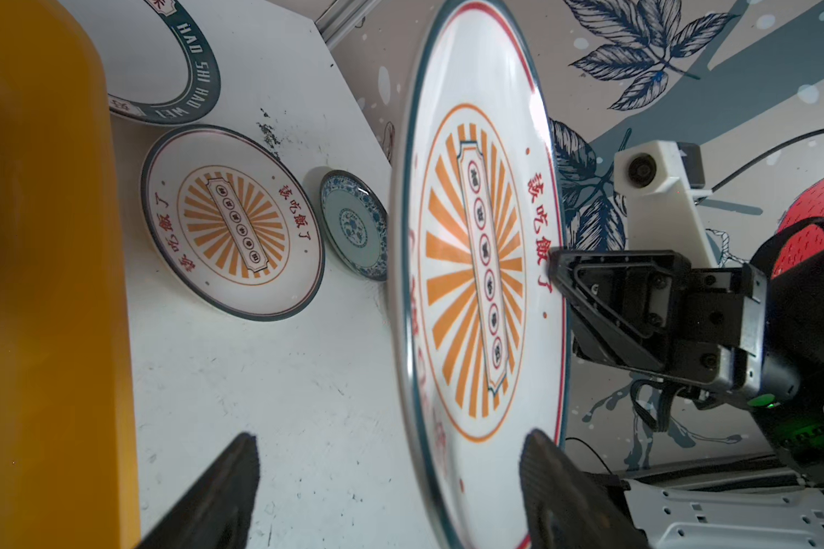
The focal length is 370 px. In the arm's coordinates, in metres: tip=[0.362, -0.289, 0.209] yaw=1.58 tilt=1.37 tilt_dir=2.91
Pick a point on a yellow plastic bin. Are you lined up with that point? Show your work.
Yellow plastic bin: pixel (1, 474)
Going straight down, the gripper lands at: (385, 449)
Offset right in the image: about -0.046 m
Offset up in the image: about 0.019 m, after correcting for the viewing angle (in raw pixels, the point is below the landing spot)
Image right, in the arm's axes = (cos(yaw), sin(yaw)) = (cos(1.58), sin(1.58)) = (-0.009, 1.000)
Image up, in the arm's axes = (-sin(yaw), cos(yaw)) = (-1.000, -0.009)
Move = offset right * image right + offset up * image up = -0.046 * (-0.009, 1.000) + 0.019 * (-1.000, -0.009) = (-0.019, -0.046) m
New position = tip + move = (0.362, -0.289) + (-0.019, -0.046) = (0.343, -0.335) m
Distance to move = sqrt((-0.019)^2 + (-0.046)^2) = 0.050 m
Lined up (within 0.02 m)? 0.050 >= 0.02, so no
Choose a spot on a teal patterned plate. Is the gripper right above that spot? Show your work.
Teal patterned plate: pixel (352, 208)
Going straight down, the gripper lands at: (385, 449)
Offset right in the image: about 0.145 m, after correcting for the viewing angle (in raw pixels, the point is left of the landing spot)
Offset up in the image: about 0.359 m
Image right, in the arm's axes = (cos(yaw), sin(yaw)) = (cos(1.58), sin(1.58)) = (-0.009, 1.000)
Image up, in the arm's axes = (-sin(yaw), cos(yaw)) = (-1.000, -0.009)
Move = offset right * image right + offset up * image up = 0.145 * (-0.009, 1.000) + 0.359 * (-1.000, -0.009) = (-0.360, 0.142) m
New position = tip + move = (0.362, -0.289) + (-0.360, 0.142) = (0.002, -0.147) m
Distance to move = sqrt((-0.360)^2 + 0.142^2) = 0.387 m
Lined up (within 0.02 m)? 0.387 >= 0.02, so no
